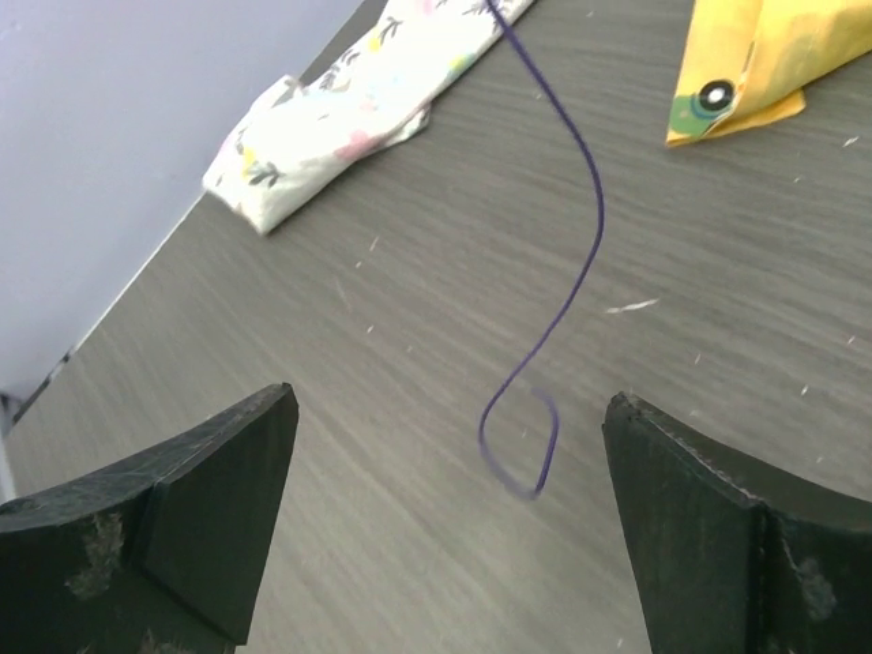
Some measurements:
1. Which is closer to the manipulator's fingertips, the soft yellow printed cloth at pixel 765,44 or the white patterned cloth at pixel 315,126?
the soft yellow printed cloth
